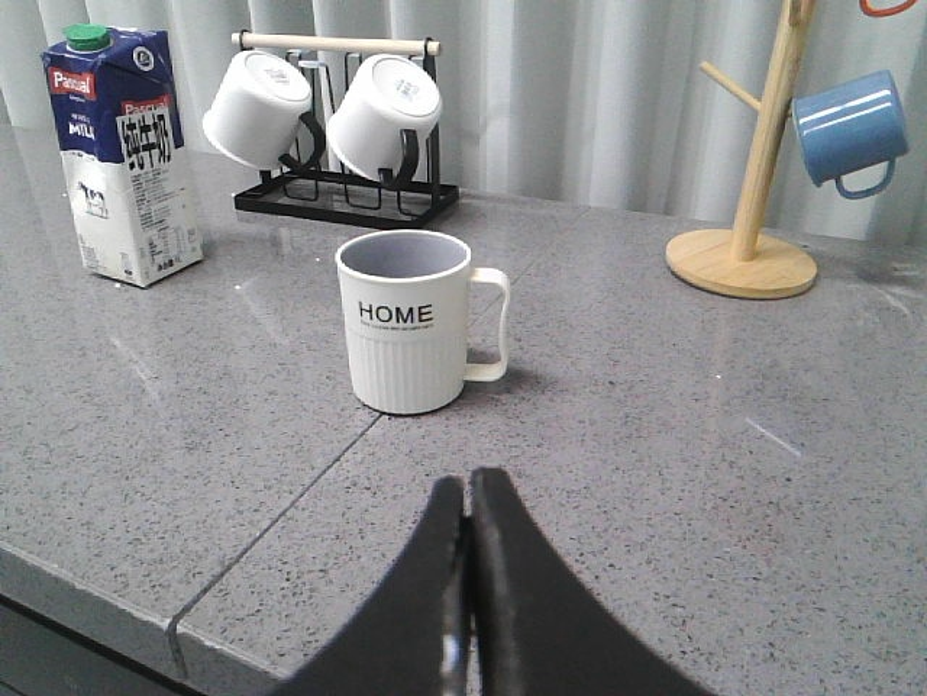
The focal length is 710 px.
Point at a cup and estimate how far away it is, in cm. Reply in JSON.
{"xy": [416, 283], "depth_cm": 40.3}
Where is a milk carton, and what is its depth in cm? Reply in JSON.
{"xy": [110, 76], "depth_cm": 54.4}
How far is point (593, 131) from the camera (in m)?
0.807
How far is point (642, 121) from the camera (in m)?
0.779
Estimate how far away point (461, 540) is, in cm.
9.2
